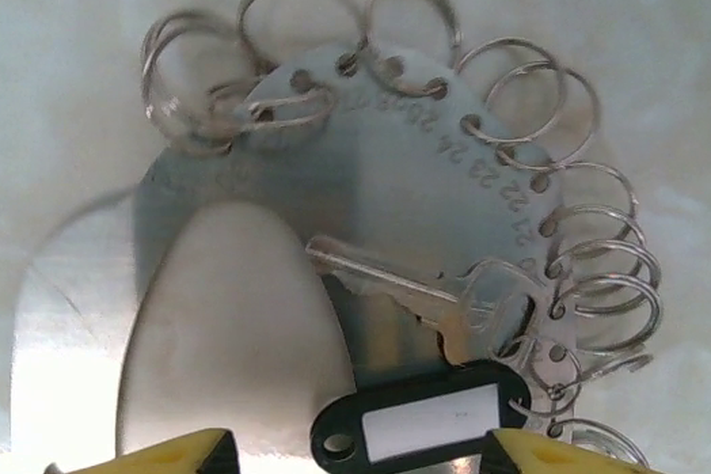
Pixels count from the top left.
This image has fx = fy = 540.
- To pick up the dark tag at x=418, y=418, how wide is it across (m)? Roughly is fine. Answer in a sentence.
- I'd estimate 0.02 meters.
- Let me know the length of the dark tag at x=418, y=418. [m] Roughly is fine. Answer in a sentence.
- It comes to about 0.05 meters.
